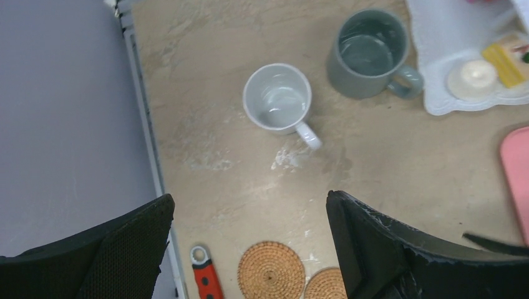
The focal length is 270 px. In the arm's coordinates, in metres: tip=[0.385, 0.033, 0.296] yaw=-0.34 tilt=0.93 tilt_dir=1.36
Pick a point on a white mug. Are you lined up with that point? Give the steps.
White mug: at (278, 93)
Where the gripper would land if lowered straight down: (293, 183)
Error right in the image: about -0.023 m
Error up in the image: about 0.142 m
Image right, in the arm's axes = (cos(yaw), sin(yaw)) = (cos(-0.34), sin(-0.34)) = (0.943, -0.333)
Image up, in the arm's axes = (-sin(yaw), cos(yaw)) = (0.333, 0.943)
Move = error right * image right + error up * image up = -0.023 * (0.943, -0.333) + 0.142 * (0.333, 0.943) = (0.026, 0.142) m
Goal = tip + move = (0.385, 0.033) + (0.026, 0.142) = (0.411, 0.175) m
Distance to move = sqrt(0.026^2 + 0.142^2) = 0.144 m
Lined up (within 0.02 m)? 0.144 >= 0.02, so no
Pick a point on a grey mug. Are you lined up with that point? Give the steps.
Grey mug: at (370, 50)
Where the gripper would land if lowered straight down: (293, 183)
Error right in the image: about 0.117 m
Error up in the image: about 0.199 m
Image right, in the arm's axes = (cos(yaw), sin(yaw)) = (cos(-0.34), sin(-0.34)) = (0.943, -0.333)
Image up, in the arm's axes = (-sin(yaw), cos(yaw)) = (0.333, 0.943)
Move = error right * image right + error up * image up = 0.117 * (0.943, -0.333) + 0.199 * (0.333, 0.943) = (0.177, 0.149) m
Goal = tip + move = (0.385, 0.033) + (0.177, 0.149) = (0.562, 0.182) m
Distance to move = sqrt(0.177^2 + 0.149^2) = 0.231 m
Lined up (within 0.02 m)? 0.231 >= 0.02, so no
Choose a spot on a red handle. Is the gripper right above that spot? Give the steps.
Red handle: at (208, 280)
Where the gripper would land if lowered straight down: (293, 183)
Error right in the image: about -0.134 m
Error up in the image: about -0.155 m
Image right, in the arm's axes = (cos(yaw), sin(yaw)) = (cos(-0.34), sin(-0.34)) = (0.943, -0.333)
Image up, in the arm's axes = (-sin(yaw), cos(yaw)) = (0.333, 0.943)
Move = error right * image right + error up * image up = -0.134 * (0.943, -0.333) + (-0.155) * (0.333, 0.943) = (-0.178, -0.102) m
Goal = tip + move = (0.385, 0.033) + (-0.178, -0.102) = (0.207, -0.069) m
Distance to move = sqrt((-0.178)^2 + (-0.102)^2) = 0.205 m
Lined up (within 0.02 m)? 0.205 >= 0.02, so no
